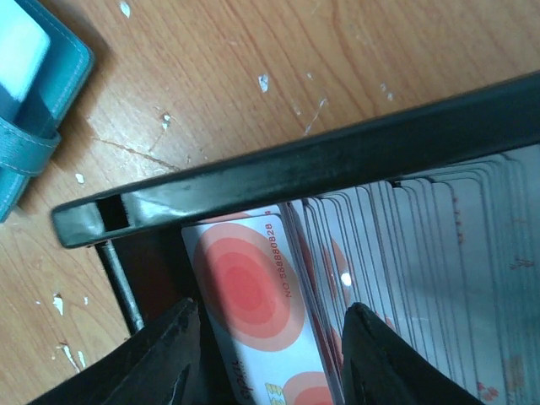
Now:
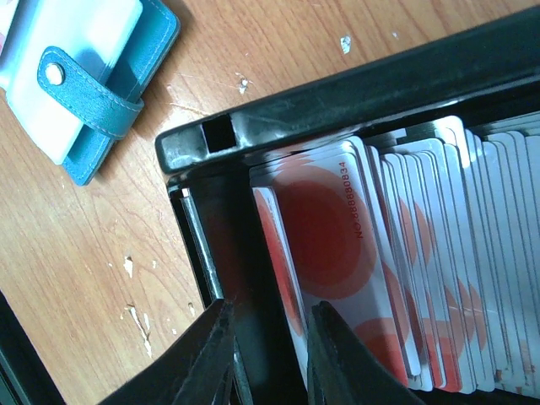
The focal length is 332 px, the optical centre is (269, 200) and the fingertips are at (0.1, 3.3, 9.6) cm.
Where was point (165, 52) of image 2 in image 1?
[80, 86]
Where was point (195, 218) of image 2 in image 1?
[118, 267]
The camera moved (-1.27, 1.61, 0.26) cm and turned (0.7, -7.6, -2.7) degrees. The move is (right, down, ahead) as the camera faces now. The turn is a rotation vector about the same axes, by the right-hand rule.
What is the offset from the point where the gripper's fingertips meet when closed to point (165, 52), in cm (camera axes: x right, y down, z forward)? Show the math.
In image 1: (80, 86)
Lens distortion: small
With the camera's turn undone = (80, 86) rotated by (-0.7, 7.6, 2.7) degrees = (140, 90)
Disparity in y = 90 - 52 = 38 px
Pixels from centre = 90 - 200 = -110 px
Depth = (focal length * move down - pixels from centre * move ahead) / disparity = (332 * 1.61 - (-110) * 0.26) / 38 = (534.52 - (-28.6)) / 38 = 563.12 / 38 = 14.8 cm
Right of the camera = (x - centre x) * depth / focal length = (165 - 269) * 14.8 / 332 = -4.6 cm
Down from the camera = (y - centre y) * depth / focal length = (52 - 200) * 14.8 / 332 = -6.6 cm
Offset = (right, down, depth) - fingertips = (-4.6, -6.6, 14.8) - (0.1, 3.3, 9.6) = (-4.7, -9.9, 5.2) cm
Is that point where the fingertips would close? no
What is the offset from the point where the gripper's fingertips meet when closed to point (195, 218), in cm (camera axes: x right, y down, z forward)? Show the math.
In image 1: (118, 267)
Lens distortion: small
With the camera's turn undone = (118, 267) rotated by (-0.7, 7.6, 2.7) degrees = (165, 262)
Disparity in y = 262 - 218 = 44 px
Pixels from centre = 262 - 200 = 62 px
Depth = (focal length * move down - pixels from centre * move ahead) / disparity = (332 * 1.61 - 62 * 0.26) / 44 = (534.52 - 16.12) / 44 = 518.4 / 44 = 11.8 cm
Right of the camera = (x - centre x) * depth / focal length = (195 - 269) * 11.8 / 332 = -2.6 cm
Down from the camera = (y - centre y) * depth / focal length = (218 - 200) * 11.8 / 332 = 0.6 cm
Offset = (right, down, depth) - fingertips = (-2.6, 0.6, 11.8) - (0.1, 3.3, 9.6) = (-2.7, -2.7, 2.2) cm
Is that point where the fingertips would close? no
